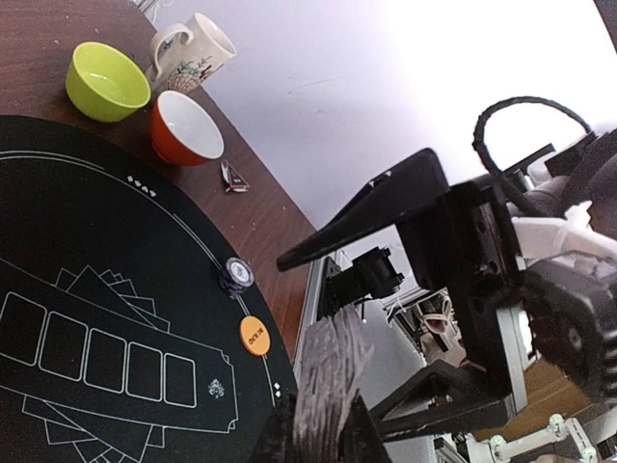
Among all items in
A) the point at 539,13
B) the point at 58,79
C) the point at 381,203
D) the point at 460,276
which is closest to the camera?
the point at 381,203

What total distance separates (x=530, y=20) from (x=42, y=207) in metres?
0.90

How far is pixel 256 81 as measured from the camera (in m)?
0.65

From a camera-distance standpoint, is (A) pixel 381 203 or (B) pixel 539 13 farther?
(B) pixel 539 13

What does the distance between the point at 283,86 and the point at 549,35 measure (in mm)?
641

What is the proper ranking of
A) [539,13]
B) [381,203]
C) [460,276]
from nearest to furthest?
[381,203] → [460,276] → [539,13]

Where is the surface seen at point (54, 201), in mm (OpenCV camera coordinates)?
(-228, -35, 216)

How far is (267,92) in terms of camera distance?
65.6 centimetres

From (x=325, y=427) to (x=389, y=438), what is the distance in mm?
86

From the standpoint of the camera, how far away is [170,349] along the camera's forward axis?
10.17 inches

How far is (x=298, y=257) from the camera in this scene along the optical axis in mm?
132

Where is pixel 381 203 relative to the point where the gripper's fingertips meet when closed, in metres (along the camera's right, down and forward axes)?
(0.024, -0.067, 0.032)

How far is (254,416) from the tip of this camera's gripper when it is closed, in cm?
24.8

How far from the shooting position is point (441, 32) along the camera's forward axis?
558 mm

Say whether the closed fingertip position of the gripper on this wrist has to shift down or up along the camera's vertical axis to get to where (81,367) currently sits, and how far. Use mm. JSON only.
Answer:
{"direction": "down", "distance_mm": 38}

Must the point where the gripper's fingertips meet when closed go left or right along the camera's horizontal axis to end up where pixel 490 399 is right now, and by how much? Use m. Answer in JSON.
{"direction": "right", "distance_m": 0.083}

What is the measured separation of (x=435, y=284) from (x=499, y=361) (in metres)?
0.06

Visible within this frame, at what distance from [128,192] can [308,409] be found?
1.040 ft

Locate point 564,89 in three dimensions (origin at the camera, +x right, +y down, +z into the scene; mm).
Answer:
(594, -366, 566)

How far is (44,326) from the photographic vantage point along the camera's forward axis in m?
0.17

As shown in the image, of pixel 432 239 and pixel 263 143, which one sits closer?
pixel 432 239

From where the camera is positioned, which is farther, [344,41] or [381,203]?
[344,41]

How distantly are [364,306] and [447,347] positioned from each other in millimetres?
848

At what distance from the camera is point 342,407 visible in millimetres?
79

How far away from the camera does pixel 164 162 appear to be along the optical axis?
0.38 meters

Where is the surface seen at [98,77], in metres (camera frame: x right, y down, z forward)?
(-0.272, -0.203, 0.305)

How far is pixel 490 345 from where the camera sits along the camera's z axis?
0.14 meters
